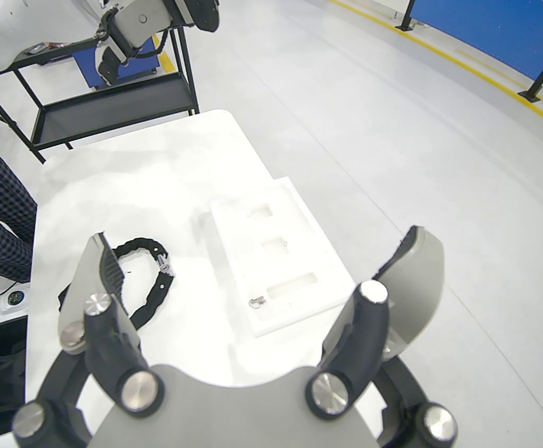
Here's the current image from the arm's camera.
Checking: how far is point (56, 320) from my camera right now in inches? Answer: 17.2 inches
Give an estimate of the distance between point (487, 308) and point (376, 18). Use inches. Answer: 114.9 inches
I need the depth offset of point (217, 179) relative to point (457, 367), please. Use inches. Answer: -13.2 inches
